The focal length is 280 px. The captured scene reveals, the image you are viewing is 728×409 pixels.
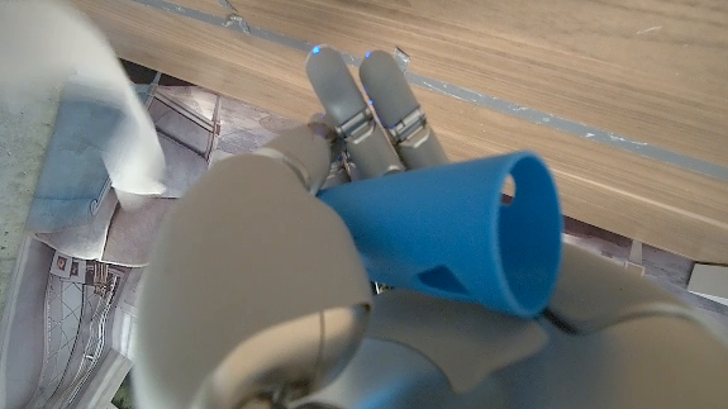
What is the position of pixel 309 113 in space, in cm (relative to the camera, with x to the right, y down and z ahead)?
(-9.3, -14.0, 47.3)

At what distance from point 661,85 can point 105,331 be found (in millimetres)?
926

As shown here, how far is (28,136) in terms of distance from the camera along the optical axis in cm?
59.7

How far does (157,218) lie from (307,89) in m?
0.47

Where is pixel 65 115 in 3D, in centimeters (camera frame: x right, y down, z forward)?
(-69.6, -19.0, 62.0)

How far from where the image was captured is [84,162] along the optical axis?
0.60 m

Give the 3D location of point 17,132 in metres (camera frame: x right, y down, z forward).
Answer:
(-0.763, -0.146, 0.578)

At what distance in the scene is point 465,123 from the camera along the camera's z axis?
310 millimetres

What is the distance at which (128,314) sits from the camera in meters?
0.58

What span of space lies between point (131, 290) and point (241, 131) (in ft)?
1.35

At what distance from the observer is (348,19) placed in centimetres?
22.0

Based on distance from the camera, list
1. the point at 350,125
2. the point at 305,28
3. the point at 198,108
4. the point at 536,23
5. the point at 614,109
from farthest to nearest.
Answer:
the point at 198,108
the point at 305,28
the point at 614,109
the point at 536,23
the point at 350,125

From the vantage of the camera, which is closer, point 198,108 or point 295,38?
point 295,38

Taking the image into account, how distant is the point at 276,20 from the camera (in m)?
0.26

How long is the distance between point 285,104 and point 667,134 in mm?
449

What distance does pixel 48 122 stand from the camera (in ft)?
2.04

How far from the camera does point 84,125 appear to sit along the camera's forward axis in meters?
0.61

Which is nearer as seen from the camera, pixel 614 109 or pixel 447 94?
pixel 614 109

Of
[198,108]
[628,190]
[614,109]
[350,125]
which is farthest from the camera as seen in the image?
[198,108]

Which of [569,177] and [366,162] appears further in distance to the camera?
[569,177]

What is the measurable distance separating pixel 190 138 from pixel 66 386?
0.59 m

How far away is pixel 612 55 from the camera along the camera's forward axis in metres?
0.17

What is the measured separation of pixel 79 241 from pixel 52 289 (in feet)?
0.42
